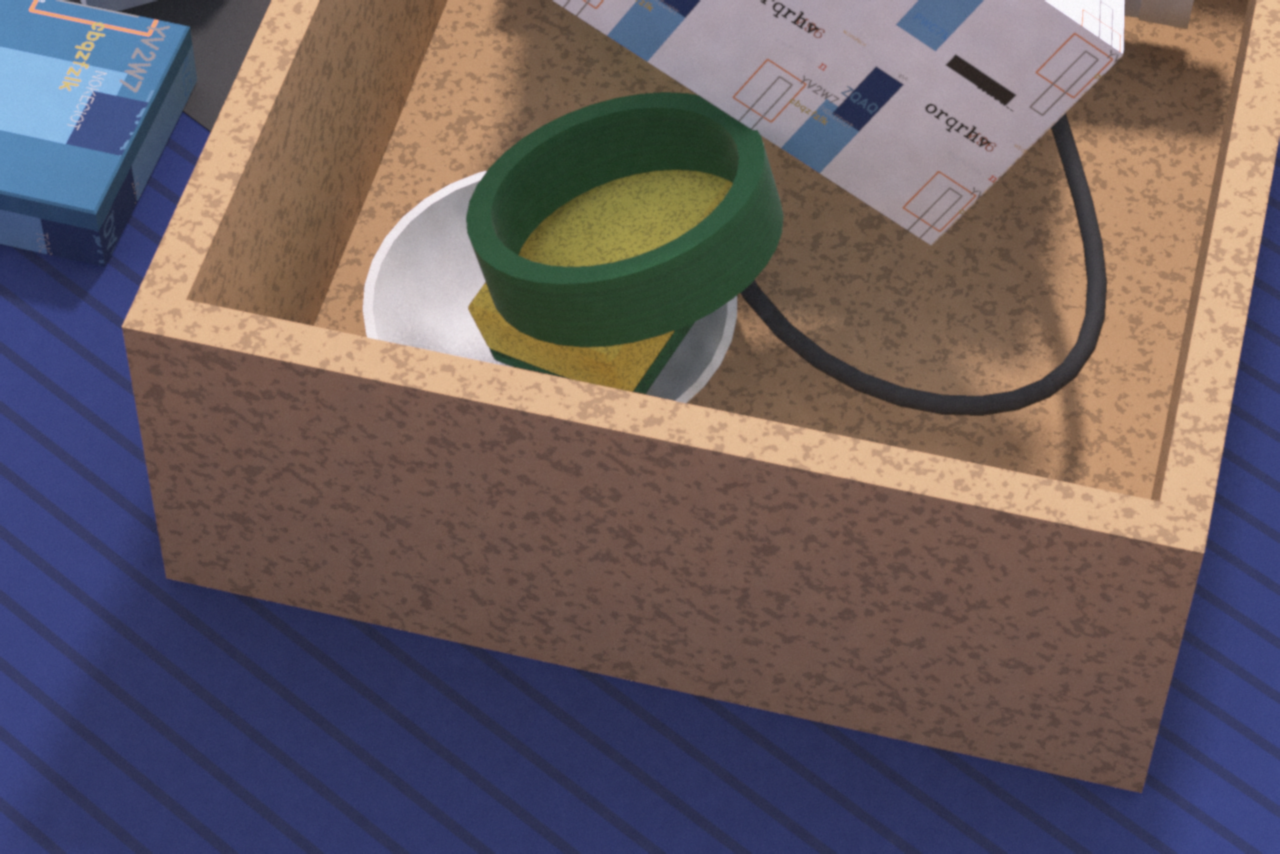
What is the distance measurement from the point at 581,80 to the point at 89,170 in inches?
6.85

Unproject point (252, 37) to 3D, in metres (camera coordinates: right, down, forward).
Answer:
(-0.135, -0.136, 1.127)

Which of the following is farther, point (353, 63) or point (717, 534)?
point (353, 63)

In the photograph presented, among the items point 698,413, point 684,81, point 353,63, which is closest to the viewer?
point 698,413

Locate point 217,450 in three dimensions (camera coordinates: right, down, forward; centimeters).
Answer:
(-12.1, 0.7, 92.6)

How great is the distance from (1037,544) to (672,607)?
11.9 centimetres

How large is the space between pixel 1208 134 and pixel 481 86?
0.249 metres

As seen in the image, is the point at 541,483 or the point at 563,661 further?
the point at 563,661

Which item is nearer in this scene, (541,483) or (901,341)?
(541,483)

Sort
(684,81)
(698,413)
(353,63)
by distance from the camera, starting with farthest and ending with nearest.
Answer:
(353,63) → (684,81) → (698,413)

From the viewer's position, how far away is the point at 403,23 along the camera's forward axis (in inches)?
42.47

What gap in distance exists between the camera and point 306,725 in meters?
0.955

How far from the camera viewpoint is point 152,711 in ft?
3.139

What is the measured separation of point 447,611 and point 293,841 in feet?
0.272

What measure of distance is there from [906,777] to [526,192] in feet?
0.691

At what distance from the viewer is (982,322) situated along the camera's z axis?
1.048m

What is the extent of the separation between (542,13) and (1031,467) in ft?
0.828

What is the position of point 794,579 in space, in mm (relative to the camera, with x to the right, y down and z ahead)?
(43, 43, 904)

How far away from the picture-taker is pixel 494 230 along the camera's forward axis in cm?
95.9

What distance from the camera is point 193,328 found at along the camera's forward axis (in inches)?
35.07

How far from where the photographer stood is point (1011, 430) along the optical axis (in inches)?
40.21

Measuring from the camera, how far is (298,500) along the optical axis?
935 millimetres

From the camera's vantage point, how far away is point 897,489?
86.0cm
